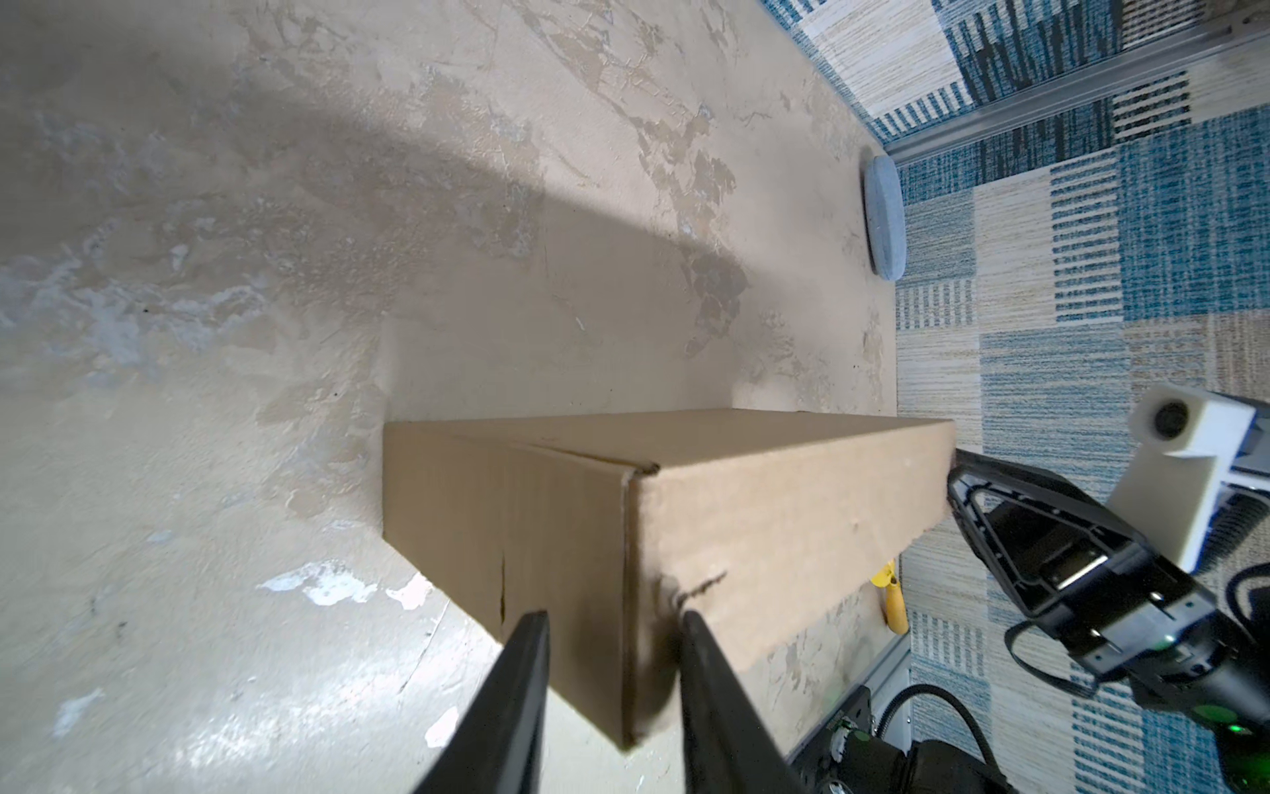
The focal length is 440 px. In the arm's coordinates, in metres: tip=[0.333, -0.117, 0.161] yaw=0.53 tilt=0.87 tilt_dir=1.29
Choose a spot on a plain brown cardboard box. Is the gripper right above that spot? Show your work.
Plain brown cardboard box: pixel (606, 519)
Spot straight below the gripper: (605, 640)
Error right in the image ≈ -0.007 m
Error up in the image ≈ 0.025 m
Image right, in the arm's axes = (cos(yaw), sin(yaw)) = (cos(0.53), sin(0.53)) = (0.863, 0.506)
Image up, in the arm's axes = (-sin(yaw), cos(yaw)) = (-0.506, 0.863)
Move = error right × image right + error up × image up = -0.007 × (0.863, 0.506) + 0.025 × (-0.506, 0.863) = (-0.019, 0.018) m
Goal = tip + move = (0.333, -0.117) + (-0.019, 0.018) = (0.314, -0.099) m
Length of the move = √((-0.019)² + 0.018²) = 0.026 m
Lined up (within 0.02 m)? 0.026 ≥ 0.02, so no
